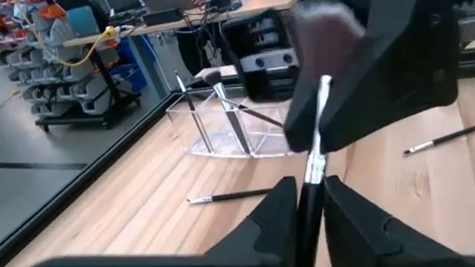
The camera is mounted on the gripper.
To hold on to the metal collar at [319, 113] for as long as possible while panning, which way should the camera go, right or left?
=> right
Which vertical rule-of-thirds line is the metal collar at [319, 113] nearer to: right or left?
=> right
